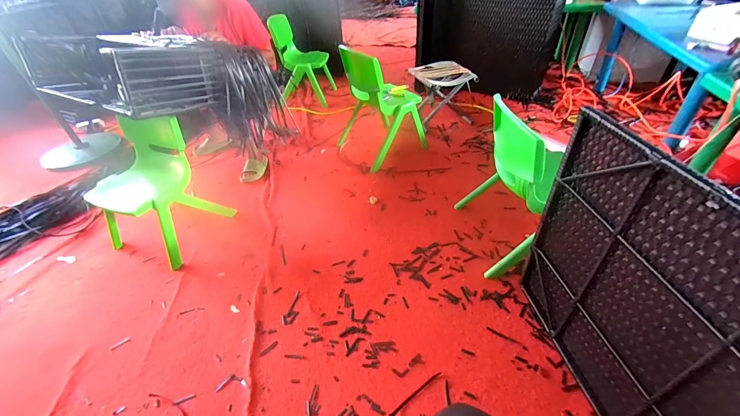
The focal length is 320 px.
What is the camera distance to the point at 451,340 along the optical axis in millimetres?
949

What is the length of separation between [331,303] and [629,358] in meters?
0.780

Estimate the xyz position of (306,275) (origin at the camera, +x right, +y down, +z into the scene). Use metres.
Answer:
(-0.230, 0.245, 1.172)

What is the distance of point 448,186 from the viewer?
4.959 feet

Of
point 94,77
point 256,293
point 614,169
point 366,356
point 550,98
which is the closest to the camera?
point 614,169

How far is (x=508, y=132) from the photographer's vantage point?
0.937 metres

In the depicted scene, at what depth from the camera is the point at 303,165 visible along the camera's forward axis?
67.85 inches

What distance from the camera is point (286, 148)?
1898 millimetres

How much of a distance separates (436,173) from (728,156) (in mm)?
1142

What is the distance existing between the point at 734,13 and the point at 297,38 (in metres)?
2.428

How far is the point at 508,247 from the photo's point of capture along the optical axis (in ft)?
3.883

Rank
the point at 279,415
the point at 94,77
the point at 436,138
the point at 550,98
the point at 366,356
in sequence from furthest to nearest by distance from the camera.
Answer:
the point at 550,98
the point at 436,138
the point at 94,77
the point at 366,356
the point at 279,415

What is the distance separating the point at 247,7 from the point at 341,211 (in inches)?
38.79

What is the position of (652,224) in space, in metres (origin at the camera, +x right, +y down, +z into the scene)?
(0.498, 0.030, 0.570)

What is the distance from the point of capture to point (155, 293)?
1170 millimetres

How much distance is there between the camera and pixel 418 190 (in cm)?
150.4

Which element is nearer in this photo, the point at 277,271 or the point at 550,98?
the point at 277,271

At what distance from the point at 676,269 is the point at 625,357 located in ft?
0.846

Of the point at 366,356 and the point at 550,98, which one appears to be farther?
the point at 550,98

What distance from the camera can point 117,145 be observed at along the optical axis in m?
2.138

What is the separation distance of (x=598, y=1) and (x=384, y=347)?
2541mm

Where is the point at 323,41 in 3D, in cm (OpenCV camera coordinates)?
(-37.2, -132.7, 257.0)
